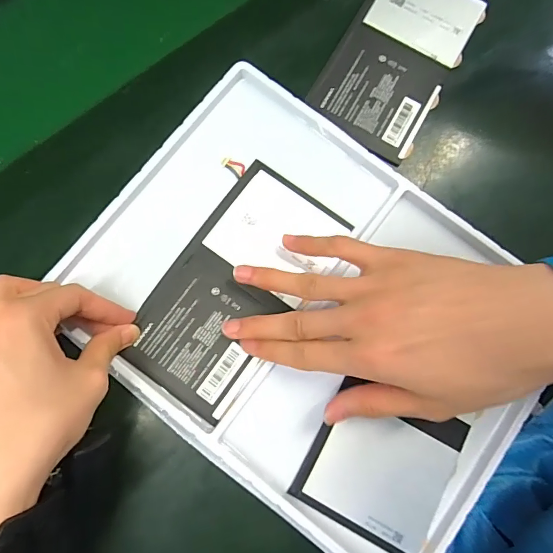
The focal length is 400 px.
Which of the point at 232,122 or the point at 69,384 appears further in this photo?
the point at 232,122

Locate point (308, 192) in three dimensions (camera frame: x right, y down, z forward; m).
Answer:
(0.024, -0.065, 0.311)

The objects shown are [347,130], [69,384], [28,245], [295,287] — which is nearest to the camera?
[69,384]

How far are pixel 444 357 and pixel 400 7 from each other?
11.66 inches

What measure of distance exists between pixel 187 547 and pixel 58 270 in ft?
0.669

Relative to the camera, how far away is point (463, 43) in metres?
0.336

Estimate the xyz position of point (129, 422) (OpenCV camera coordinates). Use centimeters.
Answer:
(-10.1, 10.0, 27.7)

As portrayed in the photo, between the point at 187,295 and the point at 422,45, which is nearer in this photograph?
the point at 187,295

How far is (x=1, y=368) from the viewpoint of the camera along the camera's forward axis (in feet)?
0.617

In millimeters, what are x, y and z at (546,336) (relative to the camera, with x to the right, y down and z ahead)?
(128, 28, 199)

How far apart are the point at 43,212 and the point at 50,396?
0.153m

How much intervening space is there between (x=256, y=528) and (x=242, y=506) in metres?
0.016

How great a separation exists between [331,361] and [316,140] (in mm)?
171

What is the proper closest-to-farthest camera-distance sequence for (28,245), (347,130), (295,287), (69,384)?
(69,384) → (295,287) → (28,245) → (347,130)

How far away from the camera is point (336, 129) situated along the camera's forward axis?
31.6 centimetres

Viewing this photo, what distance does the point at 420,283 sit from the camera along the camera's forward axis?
8.91 inches

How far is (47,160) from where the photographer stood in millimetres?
299

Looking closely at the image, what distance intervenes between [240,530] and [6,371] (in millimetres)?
180

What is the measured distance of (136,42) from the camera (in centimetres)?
32.4

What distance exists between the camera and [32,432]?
18.4 centimetres

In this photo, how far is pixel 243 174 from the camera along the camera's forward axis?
0.303 meters

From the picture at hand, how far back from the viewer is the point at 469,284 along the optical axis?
21.9cm
